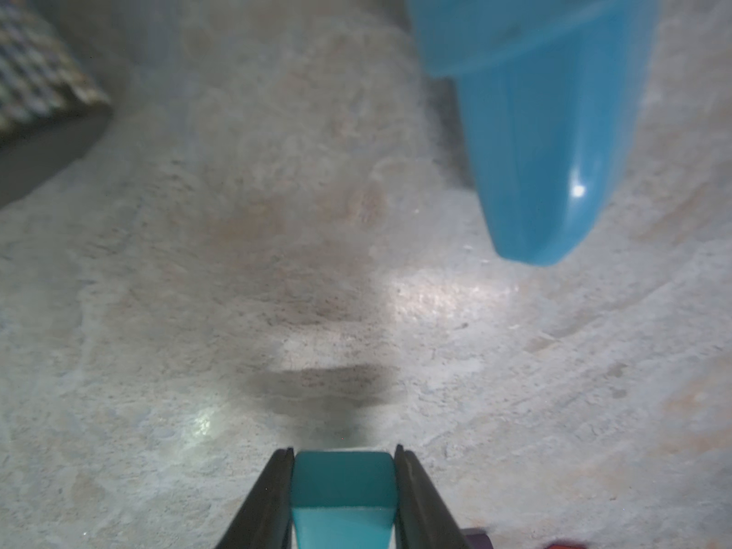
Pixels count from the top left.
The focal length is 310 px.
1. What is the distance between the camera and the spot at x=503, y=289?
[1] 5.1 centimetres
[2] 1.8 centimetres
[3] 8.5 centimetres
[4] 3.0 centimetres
3
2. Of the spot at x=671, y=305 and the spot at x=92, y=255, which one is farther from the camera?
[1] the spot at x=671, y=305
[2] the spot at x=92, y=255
1
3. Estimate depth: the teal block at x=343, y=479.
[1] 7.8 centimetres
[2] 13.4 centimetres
1
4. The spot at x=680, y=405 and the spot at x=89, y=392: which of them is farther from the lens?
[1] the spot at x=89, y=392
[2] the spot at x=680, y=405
2
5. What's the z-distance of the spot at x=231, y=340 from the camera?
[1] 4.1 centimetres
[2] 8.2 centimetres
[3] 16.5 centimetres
2
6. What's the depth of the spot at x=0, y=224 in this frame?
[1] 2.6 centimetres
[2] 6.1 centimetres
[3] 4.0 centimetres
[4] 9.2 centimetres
2
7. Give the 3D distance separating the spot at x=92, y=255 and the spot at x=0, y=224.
1.7 centimetres
